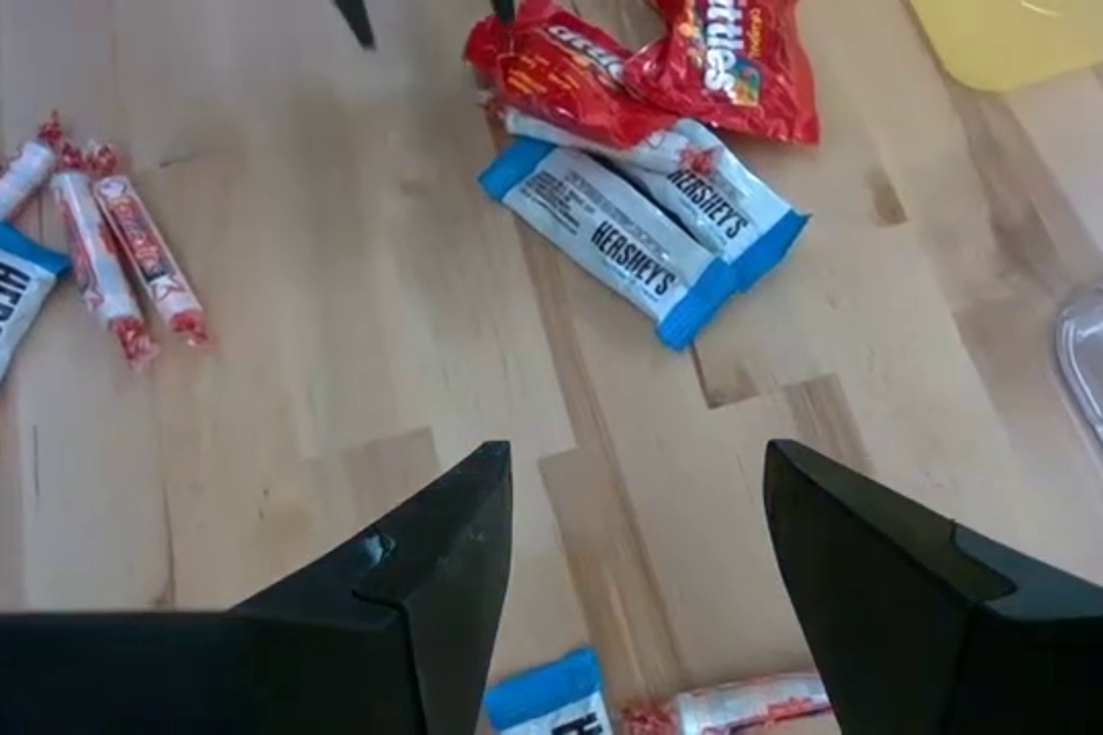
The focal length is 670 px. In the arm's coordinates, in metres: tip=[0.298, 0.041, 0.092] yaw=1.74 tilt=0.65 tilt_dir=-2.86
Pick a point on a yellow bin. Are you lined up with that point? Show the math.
Yellow bin: at (1012, 41)
Going straight down, the gripper lands at: (655, 515)
Error right in the picture ≈ 0.137 m
Error up in the picture ≈ 0.171 m
Picture right, in the arm's axes = (cos(yaw), sin(yaw)) = (cos(1.74), sin(1.74)) = (-0.168, 0.986)
Picture up, in the arm's axes = (-sin(yaw), cos(yaw)) = (-0.986, -0.168)
Move = error right * picture right + error up * picture up = 0.137 * (-0.168, 0.986) + 0.171 * (-0.986, -0.168) = (-0.192, 0.106) m
Goal = tip + move = (0.298, 0.041) + (-0.192, 0.106) = (0.106, 0.147) m
Length of the move = sqrt((-0.192)^2 + 0.106^2) = 0.219 m
Lined up (within 0.02 m)? 0.219 >= 0.02, so no
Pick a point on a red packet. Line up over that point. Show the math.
Red packet: at (722, 72)
Going straight down, the gripper lands at: (655, 515)
Error right in the picture ≈ 0.026 m
Error up in the picture ≈ 0.147 m
Picture right, in the arm's axes = (cos(yaw), sin(yaw)) = (cos(1.74), sin(1.74)) = (-0.168, 0.986)
Picture up, in the arm's axes = (-sin(yaw), cos(yaw)) = (-0.986, -0.168)
Move = error right * picture right + error up * picture up = 0.026 * (-0.168, 0.986) + 0.147 * (-0.986, -0.168) = (-0.149, 0.001) m
Goal = tip + move = (0.298, 0.041) + (-0.149, 0.001) = (0.149, 0.042) m
Length of the move = sqrt((-0.149)^2 + 0.001^2) = 0.149 m
Lined up already (within 0.02 m)? 0.149 >= 0.02, so no
